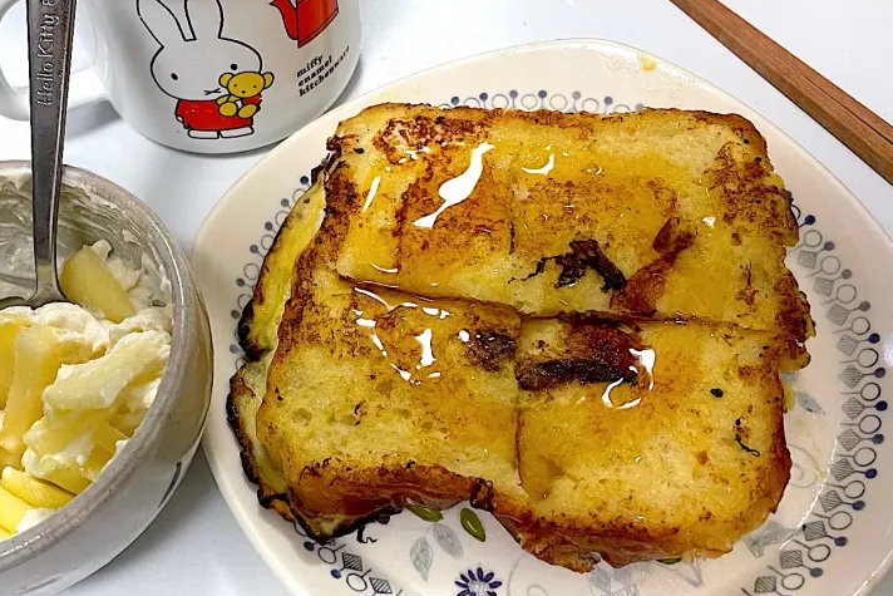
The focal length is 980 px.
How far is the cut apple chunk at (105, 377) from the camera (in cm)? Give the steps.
Opposite edges: (44, 407), (169, 346)
Actual span ≈ 3.2 cm
Span in pixels = √((169 − 44)² + (407 − 346)²) = 139 px
Depth = focal length × actual span / span in pixels = 980 × 3.2 / 139 = 22.6 cm
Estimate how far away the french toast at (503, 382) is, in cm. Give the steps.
Opposite edges: (231, 378), (778, 505)
Actual span ≈ 14.0 cm
Span in pixels = √((778 − 231)² + (505 − 378)²) = 562 px
Depth = focal length × actual span / span in pixels = 980 × 14.0 / 562 = 24.4 cm
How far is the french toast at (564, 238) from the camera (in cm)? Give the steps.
Opposite edges: (325, 184), (796, 233)
Actual span ≈ 13.0 cm
Span in pixels = √((796 − 325)² + (233 − 184)²) = 474 px
Depth = focal length × actual span / span in pixels = 980 × 13.0 / 474 = 26.9 cm
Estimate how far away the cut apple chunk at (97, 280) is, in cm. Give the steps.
Opposite edges: (71, 256), (119, 322)
Actual span ≈ 2.2 cm
Span in pixels = √((119 − 71)² + (322 − 256)²) = 82 px
Depth = focal length × actual span / span in pixels = 980 × 2.2 / 82 = 26.3 cm
